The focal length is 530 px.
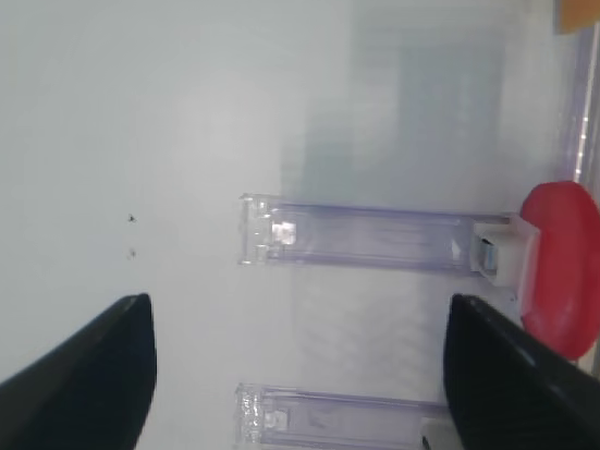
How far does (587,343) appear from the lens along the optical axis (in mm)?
227

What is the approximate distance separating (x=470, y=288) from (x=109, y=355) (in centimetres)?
24.3

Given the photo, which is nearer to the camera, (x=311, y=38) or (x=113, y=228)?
(x=311, y=38)

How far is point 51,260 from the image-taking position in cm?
30.9

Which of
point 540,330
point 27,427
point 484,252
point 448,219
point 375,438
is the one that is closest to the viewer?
point 27,427

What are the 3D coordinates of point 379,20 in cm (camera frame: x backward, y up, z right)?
(-26.9, 10.5, 4.1)

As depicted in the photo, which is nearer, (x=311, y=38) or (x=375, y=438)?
(x=311, y=38)

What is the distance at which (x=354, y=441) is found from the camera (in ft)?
1.074

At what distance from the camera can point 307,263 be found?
0.302 m

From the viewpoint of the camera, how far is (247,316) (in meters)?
0.312

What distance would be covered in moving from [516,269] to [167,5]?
0.706ft

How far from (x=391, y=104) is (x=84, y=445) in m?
0.230

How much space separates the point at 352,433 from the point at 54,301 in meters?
0.191

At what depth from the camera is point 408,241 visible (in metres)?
0.296

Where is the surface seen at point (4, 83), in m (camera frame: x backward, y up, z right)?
(-0.286, 0.077, -0.159)

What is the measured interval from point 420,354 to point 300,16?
0.651ft

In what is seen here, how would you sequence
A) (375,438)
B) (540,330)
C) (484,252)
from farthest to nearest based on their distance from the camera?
(375,438) → (484,252) → (540,330)

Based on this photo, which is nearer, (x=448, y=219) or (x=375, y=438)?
(x=448, y=219)

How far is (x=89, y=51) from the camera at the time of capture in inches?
10.99

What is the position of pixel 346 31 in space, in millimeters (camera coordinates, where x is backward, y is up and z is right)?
(-271, 100, 24)

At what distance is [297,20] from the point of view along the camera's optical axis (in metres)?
0.270

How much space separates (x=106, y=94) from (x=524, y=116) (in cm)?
22.2

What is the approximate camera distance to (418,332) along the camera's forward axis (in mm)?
309
